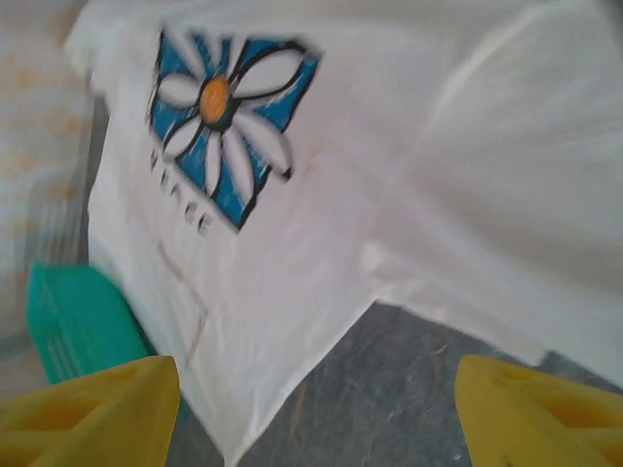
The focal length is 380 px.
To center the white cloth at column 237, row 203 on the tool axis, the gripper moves 8 cm left and 7 cm down.
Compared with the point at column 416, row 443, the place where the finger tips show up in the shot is higher.
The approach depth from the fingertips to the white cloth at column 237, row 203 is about 29 cm.
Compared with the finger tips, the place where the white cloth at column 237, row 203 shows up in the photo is higher.
